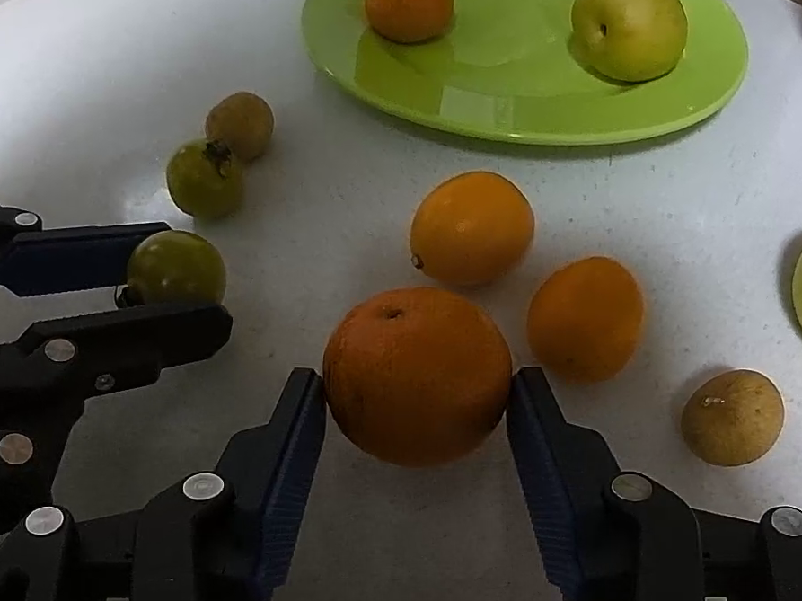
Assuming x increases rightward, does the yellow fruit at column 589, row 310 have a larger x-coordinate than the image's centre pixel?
yes
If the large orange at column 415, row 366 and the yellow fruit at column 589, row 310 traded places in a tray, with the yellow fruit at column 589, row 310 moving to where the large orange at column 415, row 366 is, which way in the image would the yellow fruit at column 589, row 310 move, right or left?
left
